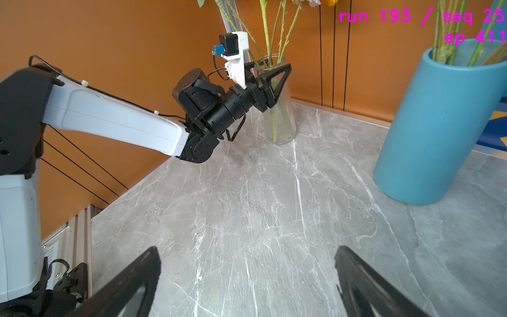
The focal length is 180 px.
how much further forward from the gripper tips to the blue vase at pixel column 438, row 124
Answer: 0.14m.
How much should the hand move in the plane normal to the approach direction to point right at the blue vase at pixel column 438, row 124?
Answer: 0.23m to the right, then 0.02m up.
